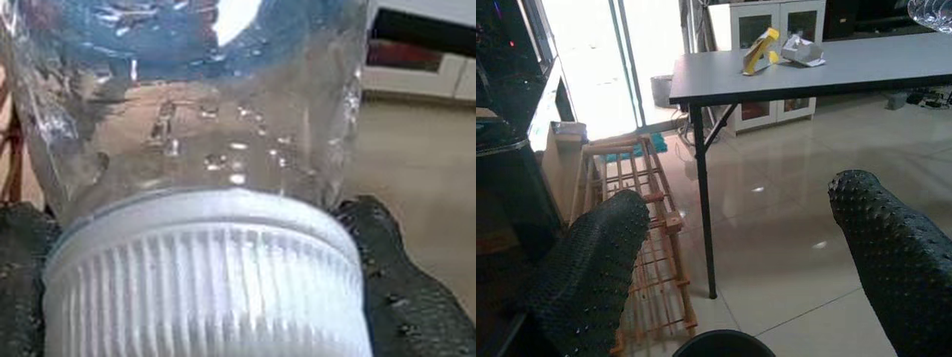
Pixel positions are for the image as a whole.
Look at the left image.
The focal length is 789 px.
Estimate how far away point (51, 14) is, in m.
0.10
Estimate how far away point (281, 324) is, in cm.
6.3
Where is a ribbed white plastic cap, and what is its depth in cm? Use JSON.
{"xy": [205, 342], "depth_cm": 6.2}
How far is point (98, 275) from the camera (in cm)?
6.9
